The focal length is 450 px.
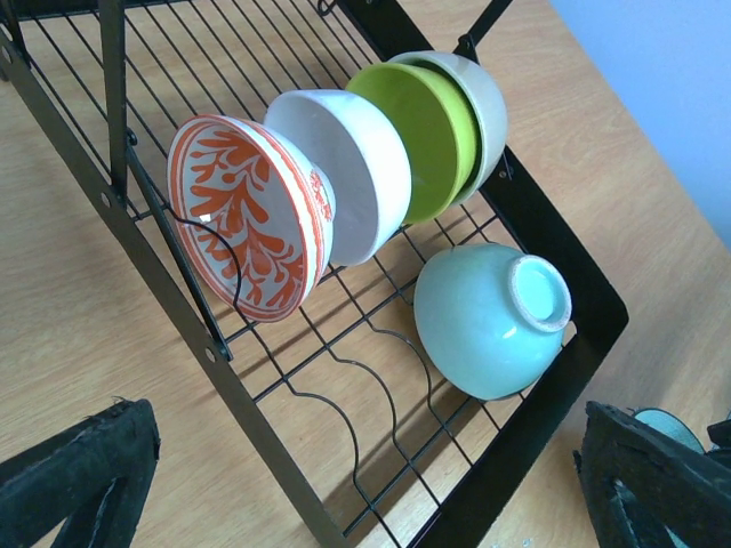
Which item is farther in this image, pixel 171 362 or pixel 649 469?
pixel 171 362

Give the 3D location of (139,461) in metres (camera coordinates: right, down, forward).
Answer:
(-0.044, 0.038, 0.089)

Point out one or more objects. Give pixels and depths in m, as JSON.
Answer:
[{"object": "pale grey-green bowl", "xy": [488, 103], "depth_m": 0.296}]

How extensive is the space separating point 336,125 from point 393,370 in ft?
0.579

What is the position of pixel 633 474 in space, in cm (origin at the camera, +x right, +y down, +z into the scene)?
(4.5, 3.4, 7.4)

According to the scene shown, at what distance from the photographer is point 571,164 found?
525 mm

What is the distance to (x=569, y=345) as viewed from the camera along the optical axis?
385 millimetres

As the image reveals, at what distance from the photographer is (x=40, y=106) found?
23.6cm

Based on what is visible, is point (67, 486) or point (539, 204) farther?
point (539, 204)

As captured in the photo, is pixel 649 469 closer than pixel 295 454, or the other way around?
pixel 649 469

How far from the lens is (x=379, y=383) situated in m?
0.315

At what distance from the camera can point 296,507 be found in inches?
9.33

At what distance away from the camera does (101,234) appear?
27.2 centimetres

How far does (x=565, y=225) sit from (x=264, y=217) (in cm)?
23.8

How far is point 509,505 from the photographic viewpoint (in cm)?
32.4

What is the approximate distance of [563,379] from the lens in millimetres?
339

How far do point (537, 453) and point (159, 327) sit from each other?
0.245m
